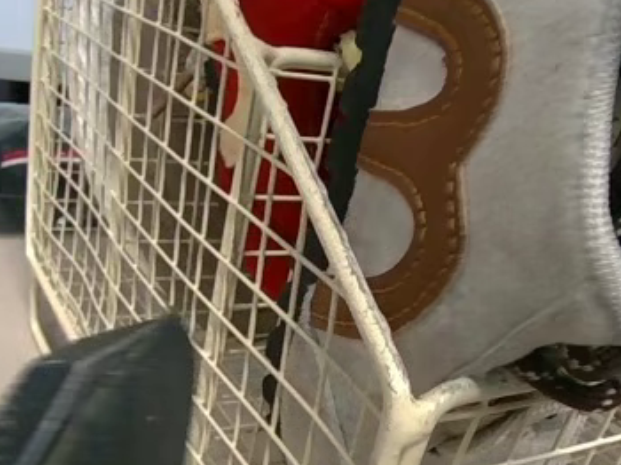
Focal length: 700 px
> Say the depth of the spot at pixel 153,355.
8.5 centimetres.
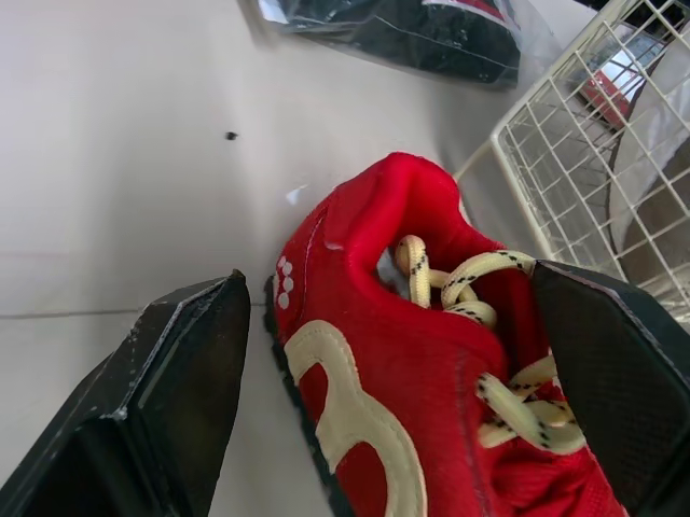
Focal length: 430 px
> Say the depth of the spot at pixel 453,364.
9.2 centimetres.
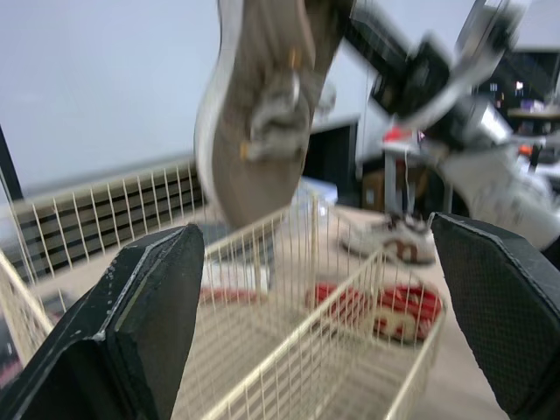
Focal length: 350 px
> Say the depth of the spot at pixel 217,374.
36.2 centimetres.
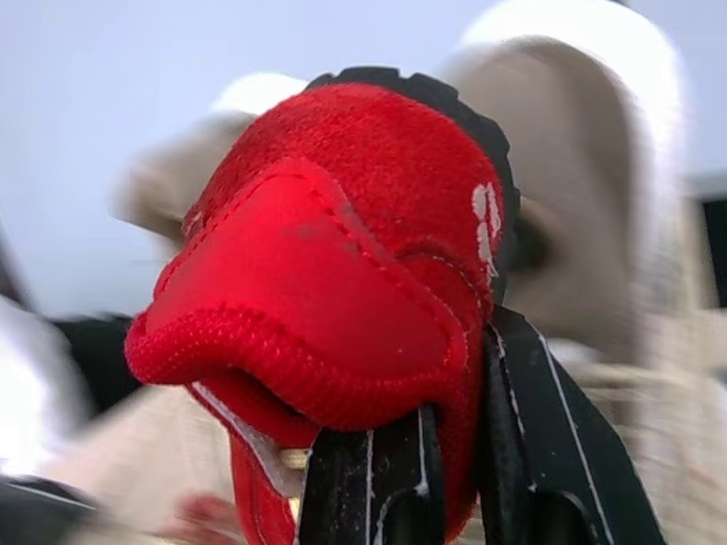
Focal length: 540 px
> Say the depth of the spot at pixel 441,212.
7.7 centimetres.
